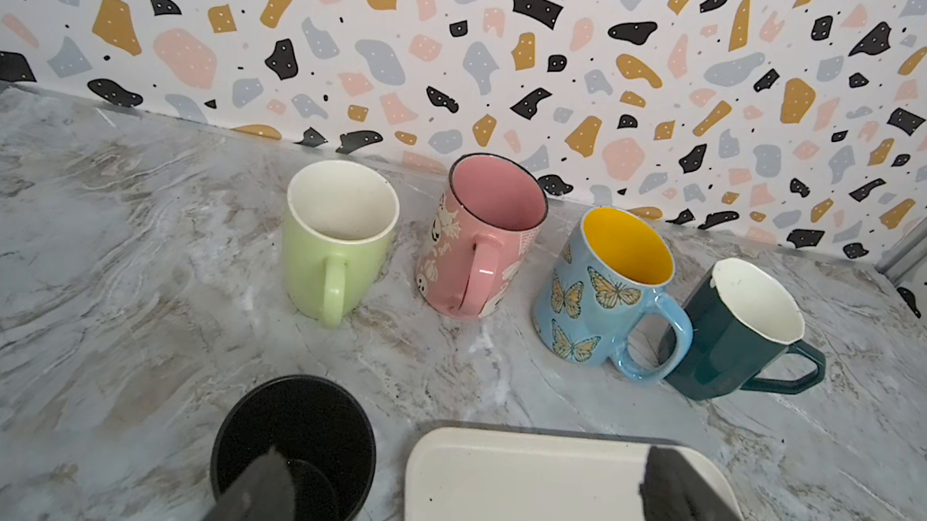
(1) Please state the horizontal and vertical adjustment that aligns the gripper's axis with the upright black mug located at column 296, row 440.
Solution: 10.5 centimeters to the left, 19.3 centimeters down
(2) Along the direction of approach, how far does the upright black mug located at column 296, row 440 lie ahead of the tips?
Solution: 16.8 centimeters
